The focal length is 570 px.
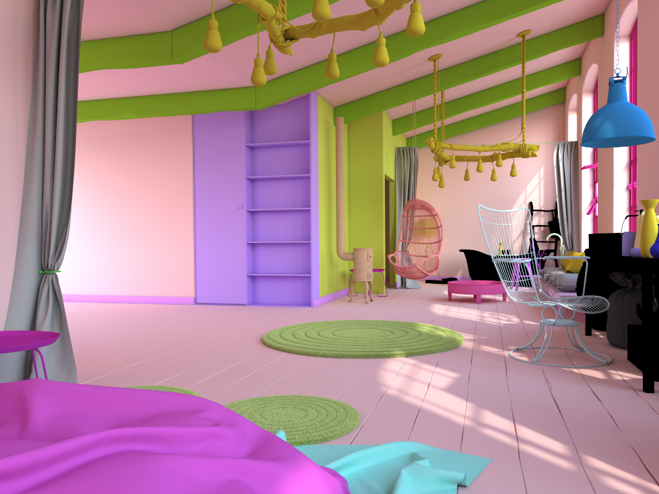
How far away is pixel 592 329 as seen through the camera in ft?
19.5

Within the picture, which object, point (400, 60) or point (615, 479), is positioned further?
point (400, 60)

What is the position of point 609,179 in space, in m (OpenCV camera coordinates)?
(3.79, -1.00, 7.72)

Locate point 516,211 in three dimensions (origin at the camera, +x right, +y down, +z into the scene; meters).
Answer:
(4.08, -0.91, 12.46)

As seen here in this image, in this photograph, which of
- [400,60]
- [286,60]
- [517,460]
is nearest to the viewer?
[517,460]

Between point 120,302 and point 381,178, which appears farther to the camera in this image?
point 381,178

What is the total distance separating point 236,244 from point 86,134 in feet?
10.1

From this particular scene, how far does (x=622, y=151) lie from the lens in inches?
295

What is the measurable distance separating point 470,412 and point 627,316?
8.08ft

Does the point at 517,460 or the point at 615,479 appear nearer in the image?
the point at 615,479

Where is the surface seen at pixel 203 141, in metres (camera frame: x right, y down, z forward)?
(-1.85, -1.64, 8.39)

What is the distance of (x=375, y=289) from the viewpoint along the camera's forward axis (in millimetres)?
10018

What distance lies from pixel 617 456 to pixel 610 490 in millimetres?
390

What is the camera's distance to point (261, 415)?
300 centimetres

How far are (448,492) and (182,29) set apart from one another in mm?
4752

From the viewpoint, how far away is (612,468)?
235 centimetres

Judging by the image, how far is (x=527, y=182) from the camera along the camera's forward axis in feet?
40.6

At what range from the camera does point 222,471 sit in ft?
5.12

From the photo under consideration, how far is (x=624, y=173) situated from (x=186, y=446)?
7.43 metres

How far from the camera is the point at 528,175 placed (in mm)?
12379

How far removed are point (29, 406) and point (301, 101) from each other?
7.02 meters

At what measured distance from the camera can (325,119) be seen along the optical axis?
8692 mm

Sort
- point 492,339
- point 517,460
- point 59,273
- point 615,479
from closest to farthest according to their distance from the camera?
point 615,479 < point 517,460 < point 492,339 < point 59,273
